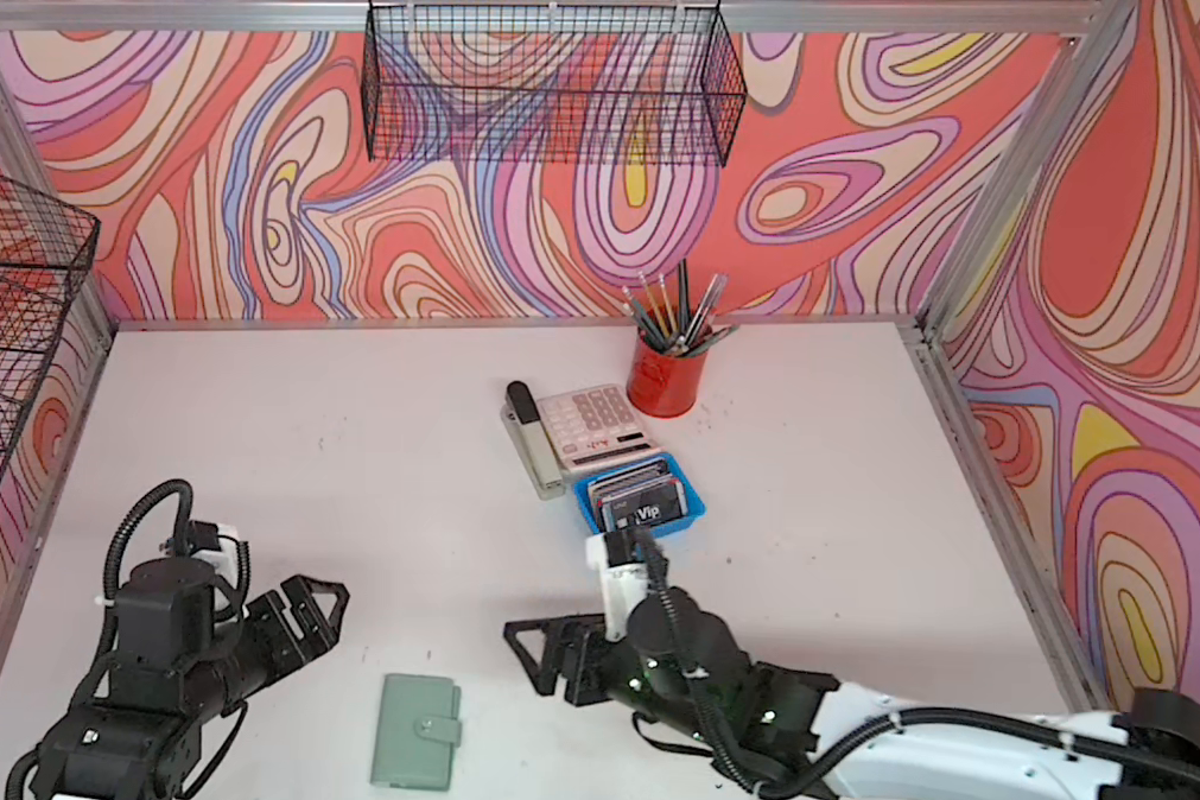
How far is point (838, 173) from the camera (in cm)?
111.6
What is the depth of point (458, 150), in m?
1.088
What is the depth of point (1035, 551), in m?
1.058
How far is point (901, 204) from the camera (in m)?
1.147
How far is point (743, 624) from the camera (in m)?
0.959
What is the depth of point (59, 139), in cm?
104.4
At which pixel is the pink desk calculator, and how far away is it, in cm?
(603, 426), 110.1 cm
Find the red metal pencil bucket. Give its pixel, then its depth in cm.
(656, 380), 107.6 cm
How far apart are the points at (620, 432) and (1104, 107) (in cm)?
64.2
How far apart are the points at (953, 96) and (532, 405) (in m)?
0.619
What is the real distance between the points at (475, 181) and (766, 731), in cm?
76.0
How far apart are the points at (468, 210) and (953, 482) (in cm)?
70.4
